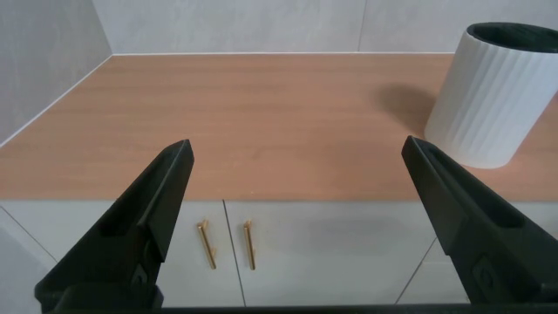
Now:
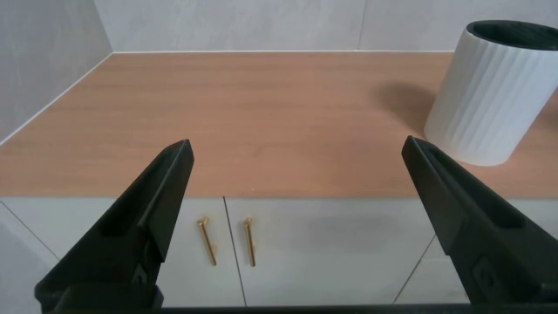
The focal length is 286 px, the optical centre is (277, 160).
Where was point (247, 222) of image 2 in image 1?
[246, 226]
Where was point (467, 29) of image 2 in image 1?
[468, 31]
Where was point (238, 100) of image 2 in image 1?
[238, 102]
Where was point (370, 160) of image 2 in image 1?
[371, 162]
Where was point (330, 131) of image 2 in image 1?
[330, 133]
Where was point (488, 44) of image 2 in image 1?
[489, 47]
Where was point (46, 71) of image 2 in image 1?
[45, 73]
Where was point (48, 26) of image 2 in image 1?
[47, 28]
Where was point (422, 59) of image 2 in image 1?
[422, 61]
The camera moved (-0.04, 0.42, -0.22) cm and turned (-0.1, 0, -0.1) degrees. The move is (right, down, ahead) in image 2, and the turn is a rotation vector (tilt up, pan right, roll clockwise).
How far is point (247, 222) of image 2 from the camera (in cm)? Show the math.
Match in image 1: (246, 226)
Lens distortion: small
With the camera's turn undone = (246, 226) rotated by (0.1, 0, 0.1) degrees = (246, 225)
Shift in y = 225 − 222 = 3 px, too small to triangulate
Estimated depth ≈ 50.1 cm
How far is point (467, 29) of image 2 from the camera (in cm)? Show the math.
Match in image 1: (468, 31)
Lens distortion: small
With the camera's turn undone = (468, 31) rotated by (0.1, 0, 0.1) degrees = (468, 31)
Shift in y = 31 − 29 = 2 px, too small to triangulate
Estimated depth ≈ 43.3 cm
